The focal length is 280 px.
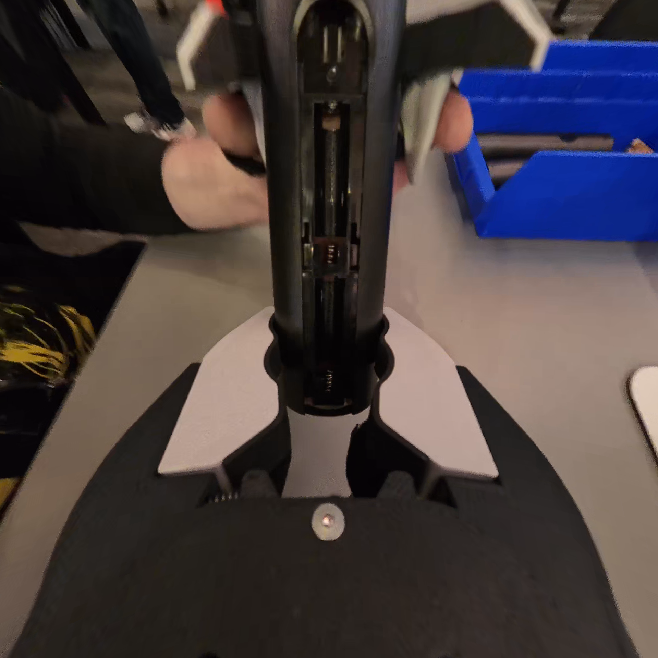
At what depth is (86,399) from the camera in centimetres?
23.2

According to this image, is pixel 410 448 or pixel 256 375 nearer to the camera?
pixel 410 448

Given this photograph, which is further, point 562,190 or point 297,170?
point 562,190

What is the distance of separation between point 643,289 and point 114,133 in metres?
0.545

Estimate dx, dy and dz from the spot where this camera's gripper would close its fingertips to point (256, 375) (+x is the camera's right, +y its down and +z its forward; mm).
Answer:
(-23, 23, -58)

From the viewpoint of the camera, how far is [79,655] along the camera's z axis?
1.41 inches

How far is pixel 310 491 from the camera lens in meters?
0.201

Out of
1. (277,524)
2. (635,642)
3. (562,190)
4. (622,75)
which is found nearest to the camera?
(277,524)

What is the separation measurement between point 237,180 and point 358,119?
0.188 metres

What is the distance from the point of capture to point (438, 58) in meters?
0.079

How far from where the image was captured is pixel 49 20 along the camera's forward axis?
7.401ft

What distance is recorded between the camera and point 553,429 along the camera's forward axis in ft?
0.720

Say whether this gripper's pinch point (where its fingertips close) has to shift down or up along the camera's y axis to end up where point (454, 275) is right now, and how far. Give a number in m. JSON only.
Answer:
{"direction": "up", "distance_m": 0.047}

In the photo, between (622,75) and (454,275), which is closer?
(454,275)

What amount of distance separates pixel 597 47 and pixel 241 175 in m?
0.428

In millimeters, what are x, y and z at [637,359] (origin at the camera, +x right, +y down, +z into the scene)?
(275, 27, 246)

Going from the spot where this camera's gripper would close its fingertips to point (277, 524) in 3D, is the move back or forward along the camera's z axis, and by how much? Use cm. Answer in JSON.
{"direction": "back", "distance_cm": 9.5}

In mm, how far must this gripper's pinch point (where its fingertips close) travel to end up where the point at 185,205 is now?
216

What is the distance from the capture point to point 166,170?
25.5cm

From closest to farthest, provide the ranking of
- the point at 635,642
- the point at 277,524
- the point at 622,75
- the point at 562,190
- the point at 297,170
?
the point at 277,524
the point at 297,170
the point at 635,642
the point at 562,190
the point at 622,75

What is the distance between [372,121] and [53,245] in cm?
56.5

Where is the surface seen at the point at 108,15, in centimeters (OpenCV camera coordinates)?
(-96.7, -137.3, 120.8)

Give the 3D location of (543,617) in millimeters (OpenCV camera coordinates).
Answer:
(31, 41, 40)

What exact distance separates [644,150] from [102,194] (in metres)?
0.661

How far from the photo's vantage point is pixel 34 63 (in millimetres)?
1022

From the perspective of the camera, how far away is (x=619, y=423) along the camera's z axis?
0.725 feet

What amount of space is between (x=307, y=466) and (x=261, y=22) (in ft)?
0.750
